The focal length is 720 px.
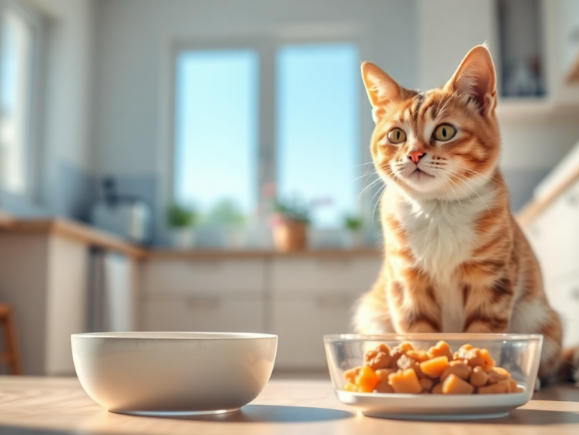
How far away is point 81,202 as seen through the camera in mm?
5079

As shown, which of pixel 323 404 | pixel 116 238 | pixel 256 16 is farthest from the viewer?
pixel 256 16

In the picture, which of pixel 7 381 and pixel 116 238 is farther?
pixel 116 238

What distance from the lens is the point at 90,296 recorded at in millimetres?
3669

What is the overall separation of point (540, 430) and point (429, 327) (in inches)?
20.1

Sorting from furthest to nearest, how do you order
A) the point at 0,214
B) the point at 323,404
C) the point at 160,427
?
the point at 0,214 → the point at 323,404 → the point at 160,427

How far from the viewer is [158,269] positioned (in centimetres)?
455

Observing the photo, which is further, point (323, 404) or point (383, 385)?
point (323, 404)

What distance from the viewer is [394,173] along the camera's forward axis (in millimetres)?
991

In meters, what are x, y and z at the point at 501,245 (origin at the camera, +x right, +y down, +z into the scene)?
(0.29, 0.04, 1.00)

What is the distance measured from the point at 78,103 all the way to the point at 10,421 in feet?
15.5

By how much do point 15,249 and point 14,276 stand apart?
114 mm

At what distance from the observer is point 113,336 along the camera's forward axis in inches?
24.3

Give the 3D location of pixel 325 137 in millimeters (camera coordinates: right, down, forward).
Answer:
(261, -579, 5256)

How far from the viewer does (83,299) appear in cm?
357

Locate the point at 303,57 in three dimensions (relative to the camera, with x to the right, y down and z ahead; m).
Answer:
(0.10, -1.18, 5.34)

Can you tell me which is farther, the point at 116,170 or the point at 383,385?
the point at 116,170

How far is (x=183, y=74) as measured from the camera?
5.40m

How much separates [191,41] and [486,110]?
464 centimetres

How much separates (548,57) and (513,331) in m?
3.53

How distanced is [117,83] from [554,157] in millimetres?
3085

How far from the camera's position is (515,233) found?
3.72ft

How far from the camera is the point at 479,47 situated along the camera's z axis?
90cm
